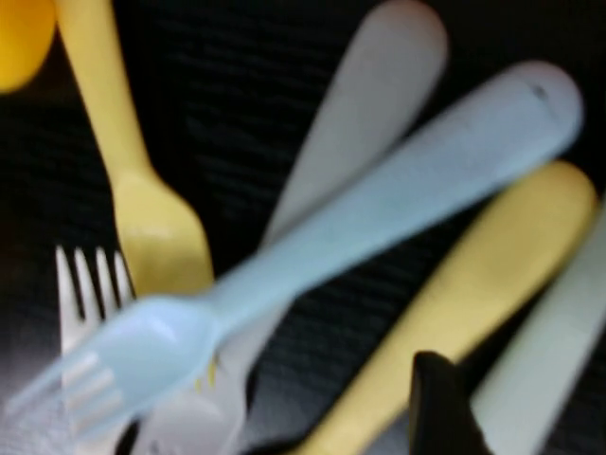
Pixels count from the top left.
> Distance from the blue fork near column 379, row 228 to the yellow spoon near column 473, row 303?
About 3.6 cm
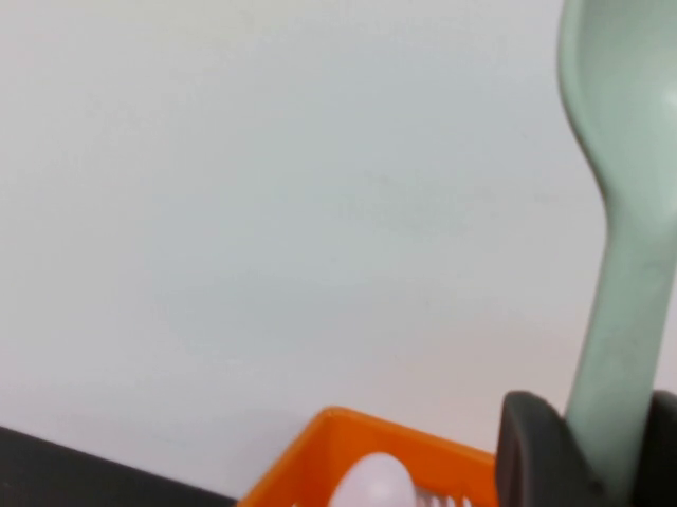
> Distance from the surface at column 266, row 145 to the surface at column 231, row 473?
About 20.1 cm
